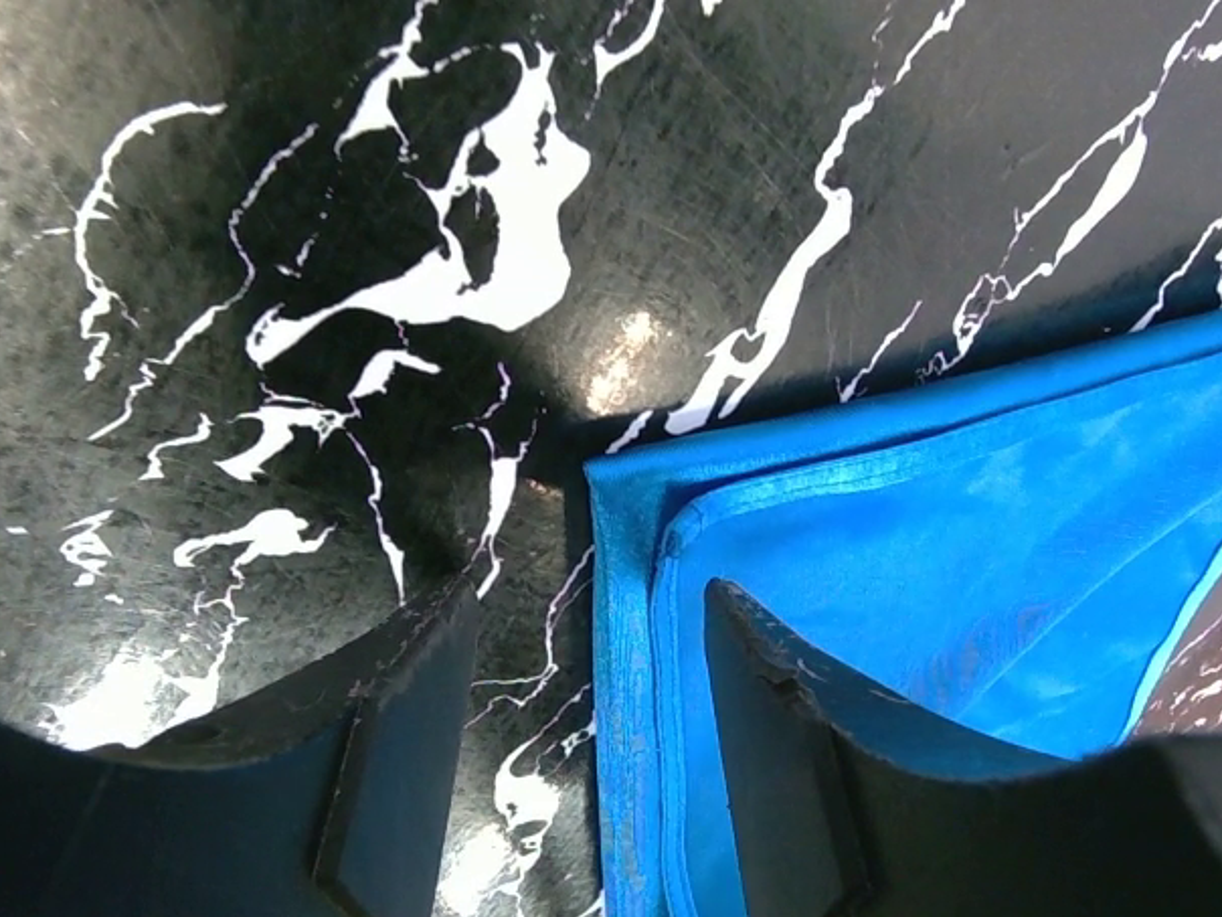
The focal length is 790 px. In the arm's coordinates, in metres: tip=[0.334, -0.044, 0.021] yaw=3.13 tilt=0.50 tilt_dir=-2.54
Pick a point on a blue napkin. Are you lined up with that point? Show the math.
Blue napkin: pixel (1004, 541)
Spot straight below the gripper: (566, 560)
Offset right in the picture ≈ 0.121 m
Offset up in the picture ≈ -0.025 m (measured parallel to the ground, though from here the point appears above the landing spot)
Picture right, in the arm's axes = (cos(yaw), sin(yaw)) = (cos(3.13), sin(3.13)) = (-1.000, 0.012)
Picture up, in the arm's axes = (-sin(yaw), cos(yaw)) = (-0.012, -1.000)
Move = offset right × picture right + offset up × picture up = 0.121 × (-1.000, 0.012) + (-0.025) × (-0.012, -1.000) = (-0.121, 0.026) m
Target = tip + move = (0.334, -0.044) + (-0.121, 0.026) = (0.213, -0.018) m
Distance to move = √((-0.121)² + 0.026²) = 0.124 m
Lined up (within 0.02 m)? 0.124 ≥ 0.02, so no
